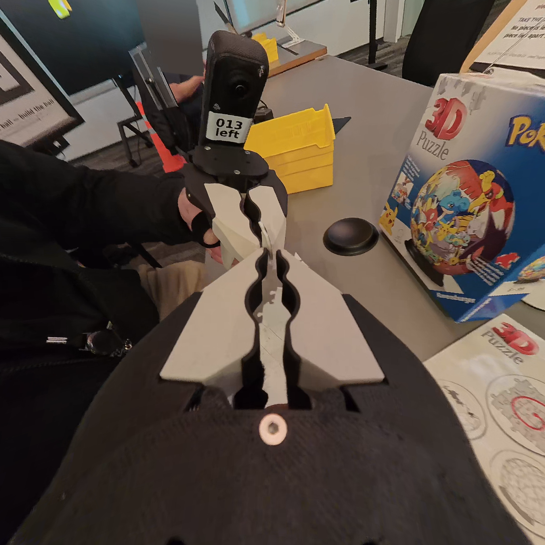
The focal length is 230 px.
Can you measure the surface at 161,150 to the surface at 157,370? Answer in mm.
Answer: 3064 mm
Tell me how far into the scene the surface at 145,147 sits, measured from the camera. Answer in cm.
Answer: 372.7 cm
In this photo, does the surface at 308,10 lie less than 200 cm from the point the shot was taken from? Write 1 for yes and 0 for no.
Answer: 0
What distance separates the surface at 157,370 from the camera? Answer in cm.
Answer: 6.5 cm
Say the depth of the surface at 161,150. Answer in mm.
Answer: 2528 mm
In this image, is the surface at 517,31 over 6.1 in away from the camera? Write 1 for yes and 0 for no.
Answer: 1
